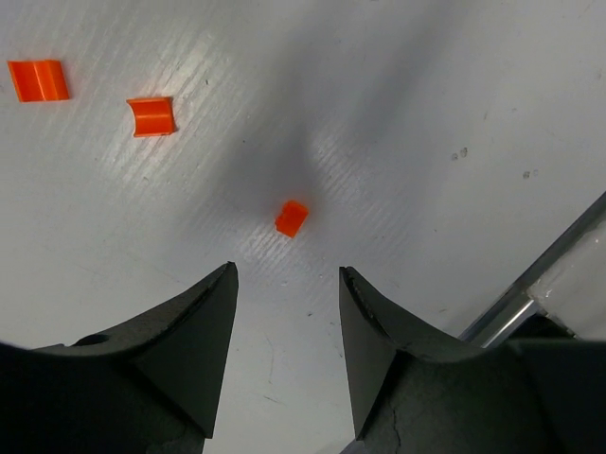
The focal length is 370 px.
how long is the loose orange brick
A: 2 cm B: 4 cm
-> A
